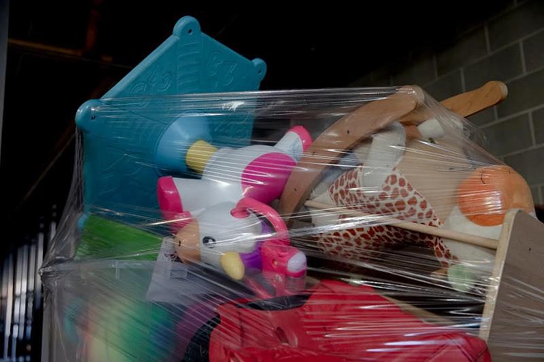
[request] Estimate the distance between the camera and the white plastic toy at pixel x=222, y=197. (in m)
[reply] roughly 1.87m
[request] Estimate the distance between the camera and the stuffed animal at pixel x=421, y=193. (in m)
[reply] roughly 1.74m
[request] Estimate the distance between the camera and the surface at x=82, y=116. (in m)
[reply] roughly 1.88m
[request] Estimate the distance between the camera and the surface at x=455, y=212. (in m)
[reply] roughly 1.72m
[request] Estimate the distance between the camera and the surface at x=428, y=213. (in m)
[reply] roughly 1.73m
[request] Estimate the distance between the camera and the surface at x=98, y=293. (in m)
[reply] roughly 1.88m
